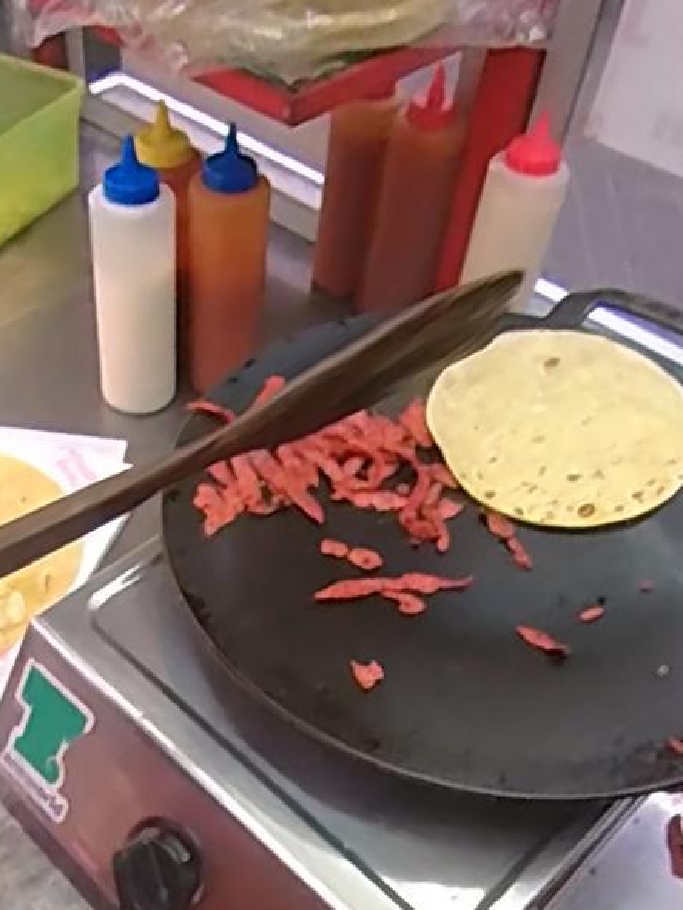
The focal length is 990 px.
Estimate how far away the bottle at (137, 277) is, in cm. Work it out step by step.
Opposite edges: (127, 139), (144, 416)
True size: about 21.1 cm
Size in pixels = sqrt((144 - 127)^2 + (416 - 139)^2) = 278 px
Depth = focal length * true size / size in pixels = 990 * 21.1 / 278 = 75.1 cm
